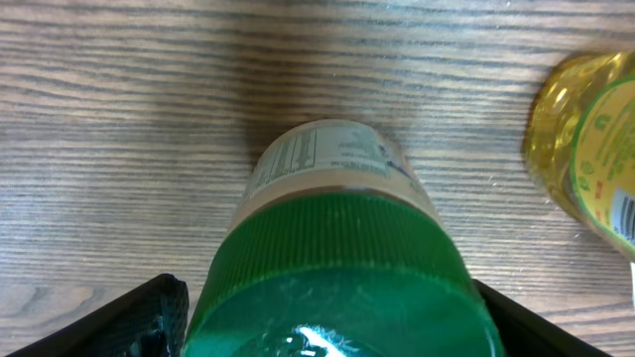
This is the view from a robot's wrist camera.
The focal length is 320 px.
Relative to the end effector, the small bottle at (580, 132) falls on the right.
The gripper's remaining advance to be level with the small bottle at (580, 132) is 29 mm.
